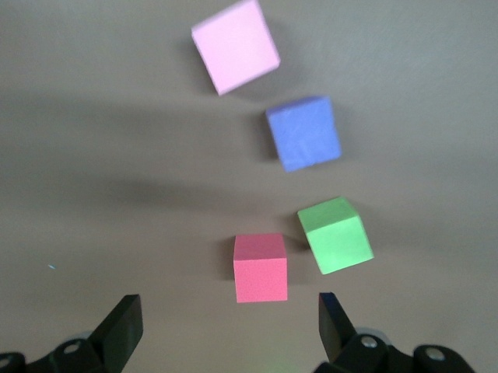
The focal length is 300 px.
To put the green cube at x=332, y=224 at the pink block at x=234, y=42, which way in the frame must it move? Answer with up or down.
Up
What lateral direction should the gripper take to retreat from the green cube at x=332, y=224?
Left
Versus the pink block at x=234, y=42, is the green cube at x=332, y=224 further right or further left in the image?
Right
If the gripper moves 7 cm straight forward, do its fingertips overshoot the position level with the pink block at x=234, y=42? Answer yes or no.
No
